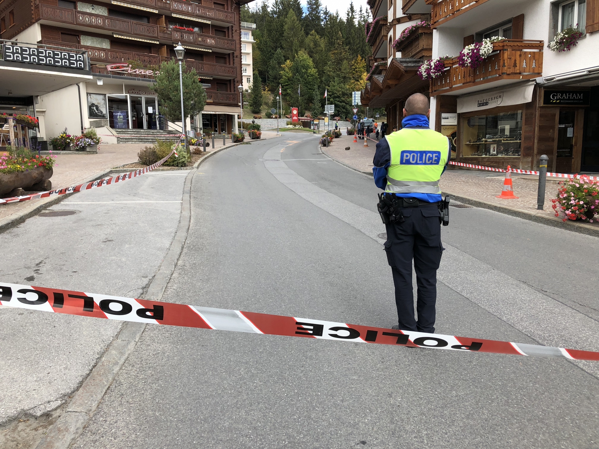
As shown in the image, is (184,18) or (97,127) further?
(184,18)

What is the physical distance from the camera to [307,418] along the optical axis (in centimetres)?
302

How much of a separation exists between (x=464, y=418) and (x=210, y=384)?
1738 mm

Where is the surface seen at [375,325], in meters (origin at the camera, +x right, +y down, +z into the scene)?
(0.71, 0.94, 4.46)

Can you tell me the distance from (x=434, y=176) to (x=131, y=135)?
1345 inches

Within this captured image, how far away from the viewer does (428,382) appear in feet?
11.4

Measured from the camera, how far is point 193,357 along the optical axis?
3.87 m

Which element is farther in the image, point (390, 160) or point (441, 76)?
point (441, 76)

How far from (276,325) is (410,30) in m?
27.3

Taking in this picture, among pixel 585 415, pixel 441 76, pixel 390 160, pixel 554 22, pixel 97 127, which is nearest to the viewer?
pixel 585 415

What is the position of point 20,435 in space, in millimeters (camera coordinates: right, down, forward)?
(-1648, 1246, 2832)

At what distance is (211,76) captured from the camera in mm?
48594

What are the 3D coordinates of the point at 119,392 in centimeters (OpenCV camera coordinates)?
(-127, 118, 337)

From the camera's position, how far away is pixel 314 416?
3.05 metres

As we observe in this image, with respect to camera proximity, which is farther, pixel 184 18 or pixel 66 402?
pixel 184 18

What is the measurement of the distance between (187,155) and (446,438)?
64.2ft

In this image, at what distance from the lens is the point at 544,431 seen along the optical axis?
2900mm

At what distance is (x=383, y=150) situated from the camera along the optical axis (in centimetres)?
391

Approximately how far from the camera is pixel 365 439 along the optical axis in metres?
2.83

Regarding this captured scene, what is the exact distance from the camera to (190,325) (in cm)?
301

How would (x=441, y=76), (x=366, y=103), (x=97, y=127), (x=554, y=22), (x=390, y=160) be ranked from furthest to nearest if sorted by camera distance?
(x=366, y=103), (x=97, y=127), (x=441, y=76), (x=554, y=22), (x=390, y=160)

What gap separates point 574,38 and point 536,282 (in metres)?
13.6

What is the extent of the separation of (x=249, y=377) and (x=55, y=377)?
140 cm
